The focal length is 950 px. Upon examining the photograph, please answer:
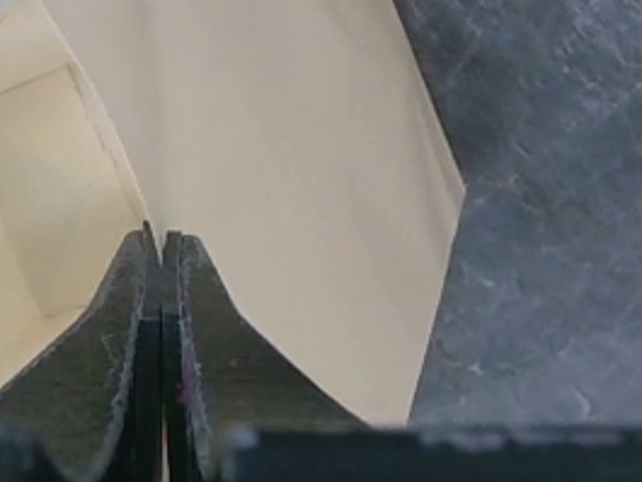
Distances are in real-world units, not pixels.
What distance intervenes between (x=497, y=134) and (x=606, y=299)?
0.257ft

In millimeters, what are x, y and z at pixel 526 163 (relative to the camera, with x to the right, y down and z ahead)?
(81, -32, 393)

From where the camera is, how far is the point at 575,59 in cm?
37.8

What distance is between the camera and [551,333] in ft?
1.346

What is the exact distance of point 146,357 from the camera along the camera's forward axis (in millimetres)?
100

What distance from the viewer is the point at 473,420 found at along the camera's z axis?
0.426 metres

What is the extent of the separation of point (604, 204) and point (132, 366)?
326 millimetres

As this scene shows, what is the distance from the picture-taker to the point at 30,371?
0.301 feet

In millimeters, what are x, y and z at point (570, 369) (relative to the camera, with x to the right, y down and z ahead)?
(99, 51, 413)

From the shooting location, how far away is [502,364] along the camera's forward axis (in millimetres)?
417

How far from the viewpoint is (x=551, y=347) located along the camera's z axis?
16.22 inches

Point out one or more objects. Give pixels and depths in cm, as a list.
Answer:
- worktop [618, 148]: 38.6 cm

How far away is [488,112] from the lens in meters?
0.390
